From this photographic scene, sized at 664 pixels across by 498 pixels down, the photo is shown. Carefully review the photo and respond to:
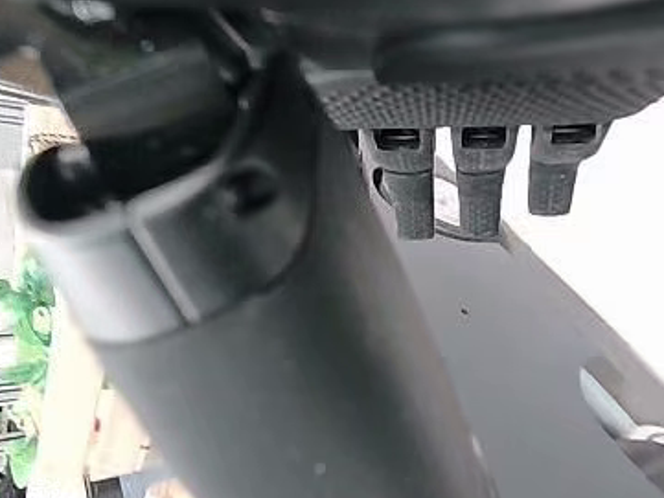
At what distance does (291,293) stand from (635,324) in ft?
2.300

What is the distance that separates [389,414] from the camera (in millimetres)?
66

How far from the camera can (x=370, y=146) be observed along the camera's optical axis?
0.125 m

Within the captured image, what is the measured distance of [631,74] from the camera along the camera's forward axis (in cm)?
6.3

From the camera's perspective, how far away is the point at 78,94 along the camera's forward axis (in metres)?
0.057

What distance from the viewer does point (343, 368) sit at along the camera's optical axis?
0.204 ft

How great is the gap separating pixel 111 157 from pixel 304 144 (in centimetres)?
1.9

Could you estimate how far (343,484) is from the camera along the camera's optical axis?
6.5cm

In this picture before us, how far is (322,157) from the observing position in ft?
0.203

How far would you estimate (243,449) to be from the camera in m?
0.062

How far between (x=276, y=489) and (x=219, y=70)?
4.6cm

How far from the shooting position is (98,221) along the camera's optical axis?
0.054 m

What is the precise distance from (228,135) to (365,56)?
0.061ft

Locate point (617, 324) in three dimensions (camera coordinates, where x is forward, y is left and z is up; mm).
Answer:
(660, -365, -96)

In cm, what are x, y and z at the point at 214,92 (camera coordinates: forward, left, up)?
(5.7, 1.1, 1.5)

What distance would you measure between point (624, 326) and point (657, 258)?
0.096 metres

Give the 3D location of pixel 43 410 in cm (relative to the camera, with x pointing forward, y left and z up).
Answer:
(71.4, 34.7, -19.9)

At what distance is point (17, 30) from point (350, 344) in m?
0.043
